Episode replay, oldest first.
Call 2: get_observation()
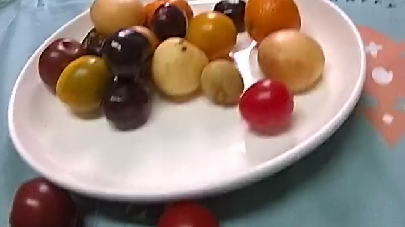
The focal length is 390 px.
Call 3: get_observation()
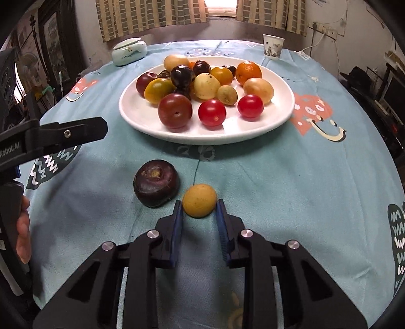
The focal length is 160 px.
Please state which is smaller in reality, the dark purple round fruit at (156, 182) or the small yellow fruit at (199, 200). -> The small yellow fruit.
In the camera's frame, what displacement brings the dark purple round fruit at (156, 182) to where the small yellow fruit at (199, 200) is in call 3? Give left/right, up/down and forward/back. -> 0.036 m to the right, 0.012 m down, 0.010 m back.
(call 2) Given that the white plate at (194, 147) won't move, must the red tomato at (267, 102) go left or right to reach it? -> Left.
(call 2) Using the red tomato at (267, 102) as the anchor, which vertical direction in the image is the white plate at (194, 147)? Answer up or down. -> Down.
